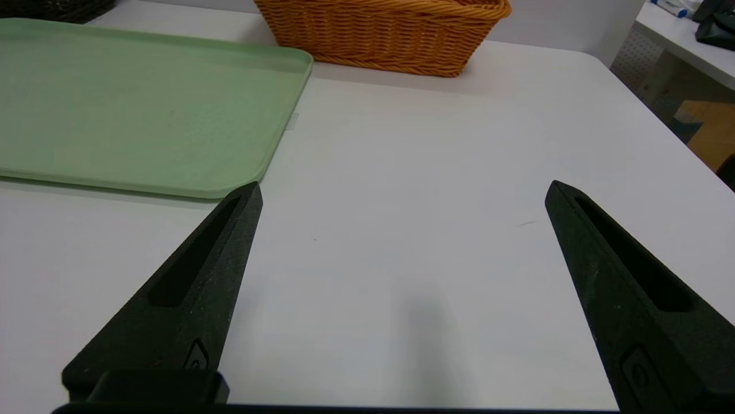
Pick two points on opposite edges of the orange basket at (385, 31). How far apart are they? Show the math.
Physical size ≈ 24.0 cm
Edge pixels: (275, 38), (484, 38)
Apparent size = 484 − 275 = 209 px
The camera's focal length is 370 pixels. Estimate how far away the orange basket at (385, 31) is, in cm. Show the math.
Depth = focal length × physical size / apparent size = 370 × 24.0 / 209 = 42.5 cm
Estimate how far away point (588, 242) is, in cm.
9.5
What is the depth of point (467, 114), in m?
0.387
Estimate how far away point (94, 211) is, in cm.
24.5
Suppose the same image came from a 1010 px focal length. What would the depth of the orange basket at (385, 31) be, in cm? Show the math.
Depth = focal length × physical size / apparent size = 1010 × 24.0 / 209 = 116.0 cm
